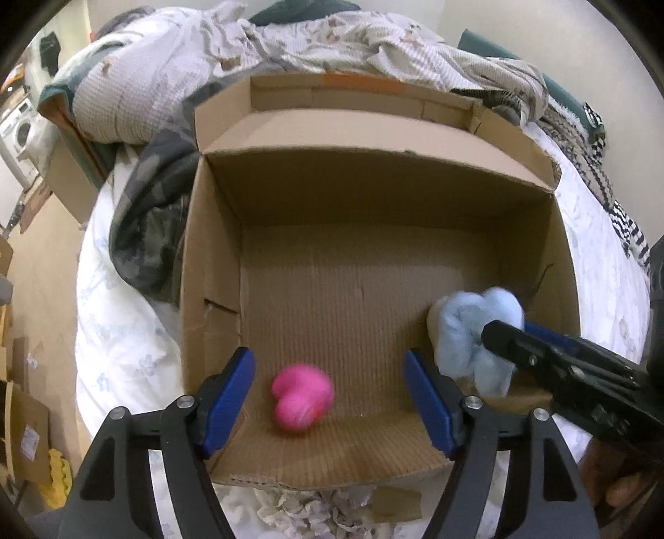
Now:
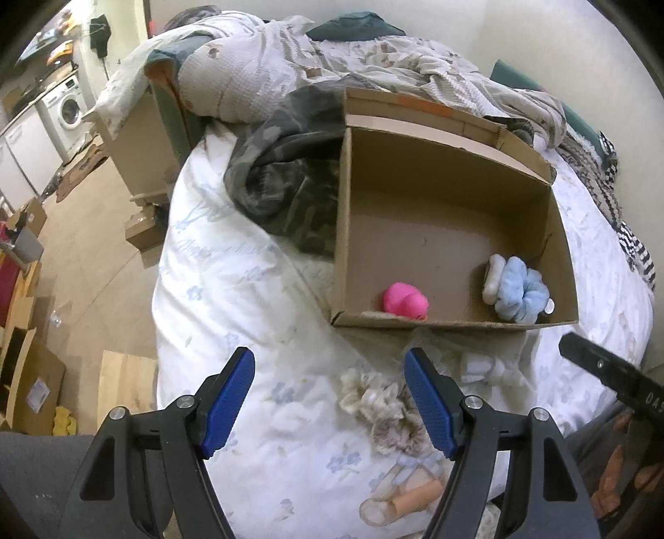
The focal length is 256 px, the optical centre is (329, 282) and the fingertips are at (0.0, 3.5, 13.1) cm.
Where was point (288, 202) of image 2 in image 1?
[169, 266]
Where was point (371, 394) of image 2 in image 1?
[286, 526]
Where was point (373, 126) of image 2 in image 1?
[245, 143]
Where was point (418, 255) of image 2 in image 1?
[349, 314]
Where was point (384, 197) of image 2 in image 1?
[299, 233]
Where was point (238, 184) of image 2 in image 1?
[112, 248]
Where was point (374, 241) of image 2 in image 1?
[281, 304]
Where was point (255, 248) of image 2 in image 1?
[146, 328]
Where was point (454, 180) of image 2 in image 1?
[402, 197]
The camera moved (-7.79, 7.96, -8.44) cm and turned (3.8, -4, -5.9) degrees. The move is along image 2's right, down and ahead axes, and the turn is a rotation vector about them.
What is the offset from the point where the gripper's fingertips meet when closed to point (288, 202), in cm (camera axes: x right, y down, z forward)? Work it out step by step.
Match in image 1: (169, 266)
Lens distortion: too large to triangulate
Depth: about 28.8 cm
Right of the camera: about -4.8 cm
Down from the camera: about -9.4 cm
Offset = (right, down, depth) - fingertips = (-4.8, -9.4, 28.8) - (0.0, 3.5, 13.1) = (-4.8, -12.9, 15.7) cm
Between the fingers? no
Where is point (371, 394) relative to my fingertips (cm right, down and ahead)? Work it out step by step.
Match in image 1: (286, 526)
Lens distortion: too large to triangulate
Depth: about 19.3 cm
Right of the camera: about 3.4 cm
Down from the camera: about 9.1 cm
Offset = (right, down, depth) - fingertips = (3.4, 9.1, 19.3) - (0.0, 3.5, 13.1) = (3.4, 5.6, 6.2) cm
Between the fingers? no
